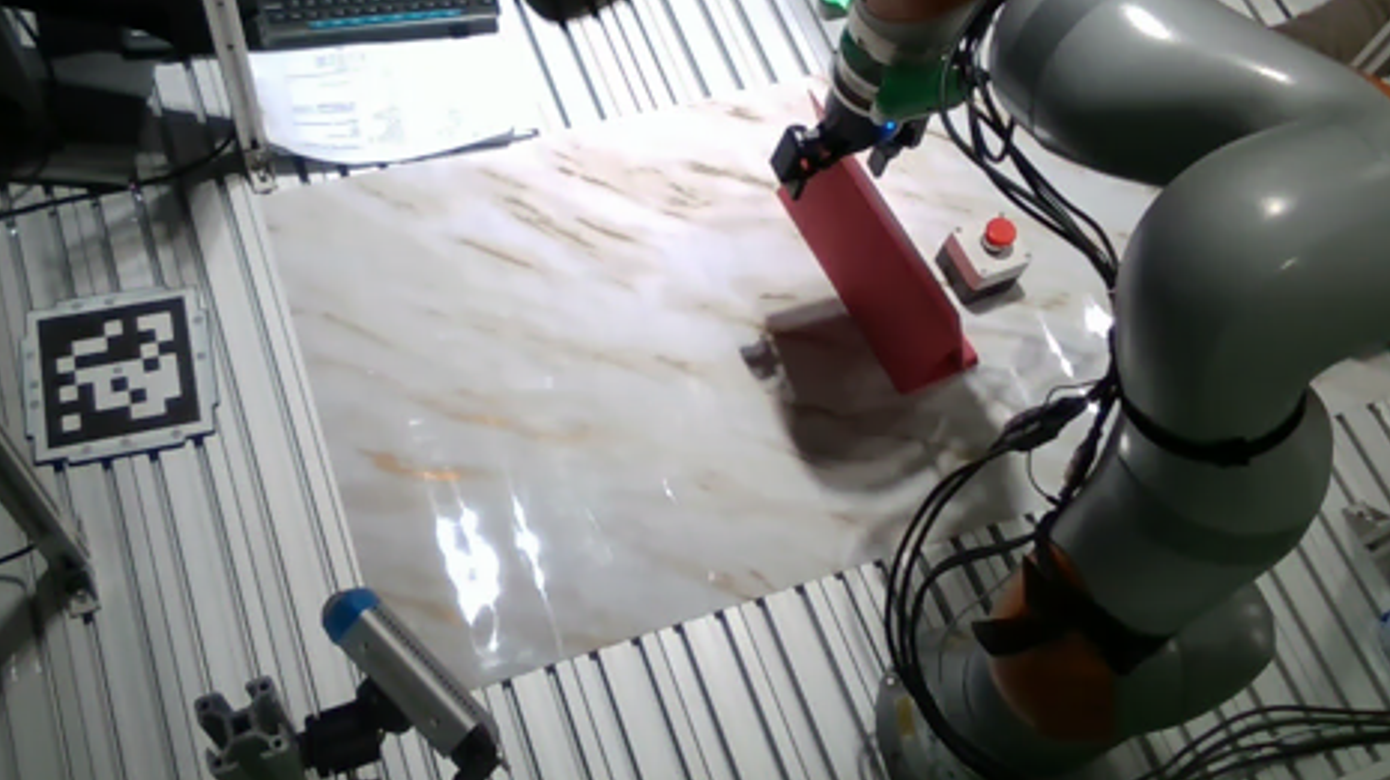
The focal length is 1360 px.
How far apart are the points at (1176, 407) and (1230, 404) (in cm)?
3.3
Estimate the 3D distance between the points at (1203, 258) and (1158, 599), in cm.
28.2
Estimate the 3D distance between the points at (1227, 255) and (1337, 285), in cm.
5.7
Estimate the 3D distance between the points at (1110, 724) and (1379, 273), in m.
0.40
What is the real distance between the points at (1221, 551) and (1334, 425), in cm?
10.3
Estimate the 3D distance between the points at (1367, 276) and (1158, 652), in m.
0.33
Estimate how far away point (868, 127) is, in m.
1.20
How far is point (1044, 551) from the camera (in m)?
0.96
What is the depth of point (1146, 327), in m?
0.76
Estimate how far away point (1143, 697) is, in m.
0.94
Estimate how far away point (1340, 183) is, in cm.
70.8
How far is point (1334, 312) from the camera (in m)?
0.71
